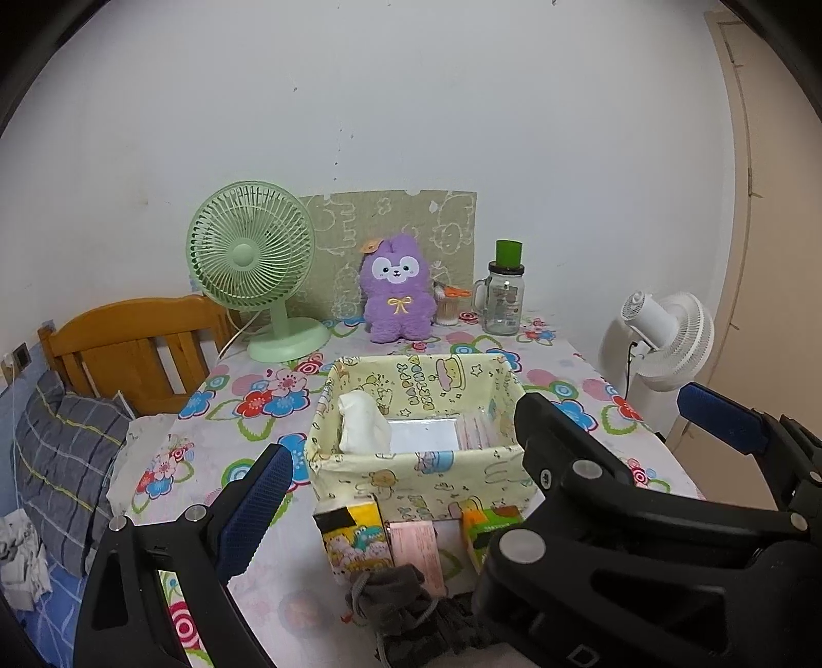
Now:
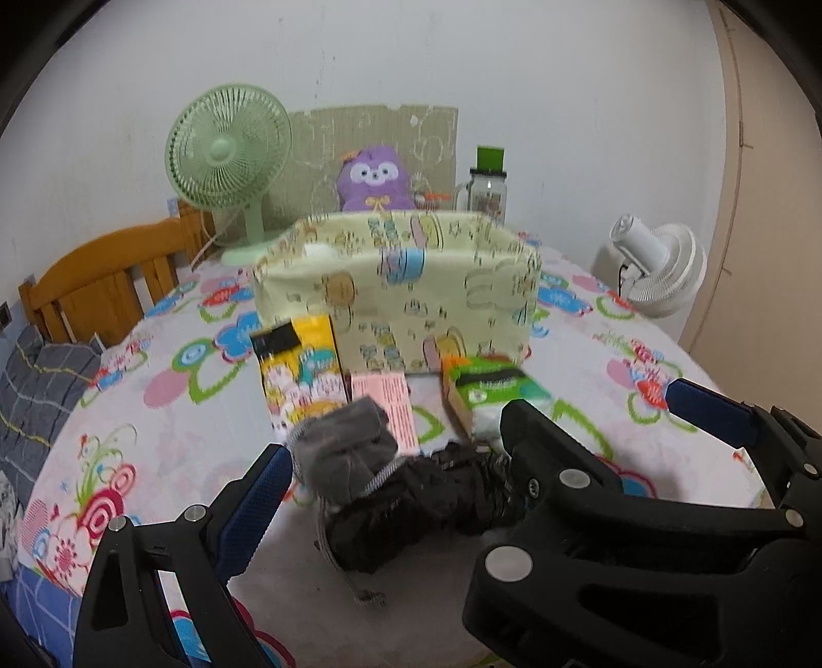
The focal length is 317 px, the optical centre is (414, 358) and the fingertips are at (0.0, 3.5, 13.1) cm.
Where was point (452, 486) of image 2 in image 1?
[468, 629]
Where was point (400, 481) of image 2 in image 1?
[433, 624]
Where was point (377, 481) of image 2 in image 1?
[419, 621]
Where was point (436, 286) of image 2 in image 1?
[462, 473]
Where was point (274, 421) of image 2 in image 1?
[335, 570]
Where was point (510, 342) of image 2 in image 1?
[519, 498]
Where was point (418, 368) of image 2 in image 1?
[444, 518]
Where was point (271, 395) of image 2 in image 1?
[333, 555]
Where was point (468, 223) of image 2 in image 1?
[489, 364]
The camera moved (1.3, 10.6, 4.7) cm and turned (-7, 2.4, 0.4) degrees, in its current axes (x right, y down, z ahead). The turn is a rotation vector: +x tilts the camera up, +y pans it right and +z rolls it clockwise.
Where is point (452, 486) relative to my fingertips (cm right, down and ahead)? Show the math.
Same point in image 1: (468, 629)
Lens distortion: too large to triangulate
Estimated depth ≈ 12.7 cm
Right of the camera ≈ 1.7 cm
Down from the camera ≈ 5.5 cm
Offset = (right, down, depth) - fingertips = (1.7, 5.5, 12.7) - (0.0, 3.5, 13.1) = (1.7, 2.0, -0.4) cm
Between the fingers? no
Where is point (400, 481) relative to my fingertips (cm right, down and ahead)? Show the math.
Same point in image 1: (433, 624)
Lens distortion: too large to triangulate
Estimated depth ≈ 13.3 cm
Right of the camera ≈ -0.6 cm
Down from the camera ≈ 5.5 cm
Offset = (right, down, depth) - fingertips = (-0.6, 5.5, 13.3) - (0.0, 3.5, 13.1) = (-0.6, 2.0, 0.2) cm
Between the fingers? no
